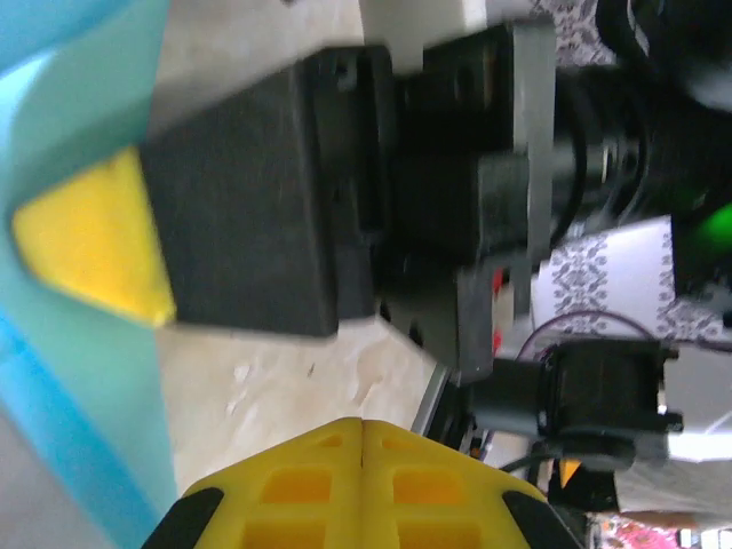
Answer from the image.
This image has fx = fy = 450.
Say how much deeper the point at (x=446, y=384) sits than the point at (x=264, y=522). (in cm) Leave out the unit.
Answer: 28.6
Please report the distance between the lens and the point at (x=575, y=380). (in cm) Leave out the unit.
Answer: 31.4
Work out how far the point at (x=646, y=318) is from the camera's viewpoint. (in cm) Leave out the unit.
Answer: 61.8
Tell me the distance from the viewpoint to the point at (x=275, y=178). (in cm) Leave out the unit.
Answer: 8.8
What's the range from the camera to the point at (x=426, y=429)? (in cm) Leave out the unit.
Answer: 31.4
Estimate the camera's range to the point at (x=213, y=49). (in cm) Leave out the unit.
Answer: 14.9
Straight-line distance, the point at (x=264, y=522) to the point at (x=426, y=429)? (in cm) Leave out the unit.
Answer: 27.2
